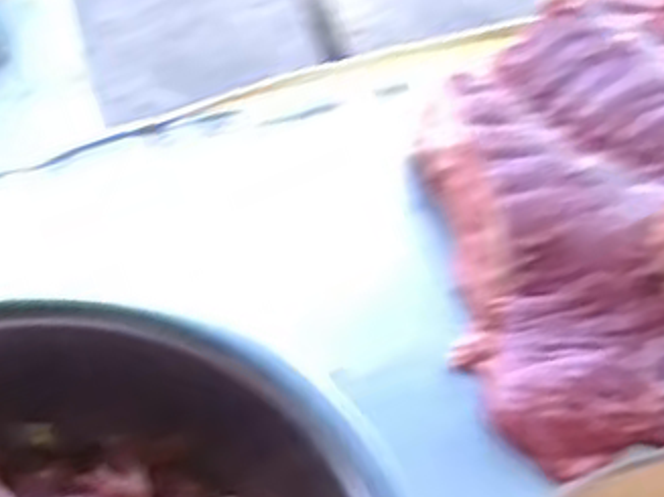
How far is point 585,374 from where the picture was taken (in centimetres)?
75.5

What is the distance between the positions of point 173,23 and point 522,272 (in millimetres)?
1312

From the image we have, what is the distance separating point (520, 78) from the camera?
83.6 cm

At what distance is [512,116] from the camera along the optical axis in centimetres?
83.9

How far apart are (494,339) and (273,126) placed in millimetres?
230

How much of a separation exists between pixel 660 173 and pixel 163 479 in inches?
13.93

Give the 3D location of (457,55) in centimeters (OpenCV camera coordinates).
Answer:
(8.9, -13.7, 90.6)

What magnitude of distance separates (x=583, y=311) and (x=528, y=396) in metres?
0.070

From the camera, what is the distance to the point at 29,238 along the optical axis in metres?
0.857

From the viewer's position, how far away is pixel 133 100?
1922mm

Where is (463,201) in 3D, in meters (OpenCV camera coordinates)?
(0.086, -0.030, 0.821)

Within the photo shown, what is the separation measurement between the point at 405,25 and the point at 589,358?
4.170 feet

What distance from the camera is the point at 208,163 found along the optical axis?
879mm

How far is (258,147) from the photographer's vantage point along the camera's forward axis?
881 mm

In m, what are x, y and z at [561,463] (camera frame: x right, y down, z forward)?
(0.133, 0.126, 0.727)

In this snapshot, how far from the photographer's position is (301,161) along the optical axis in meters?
0.875

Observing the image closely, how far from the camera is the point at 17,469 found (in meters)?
0.680
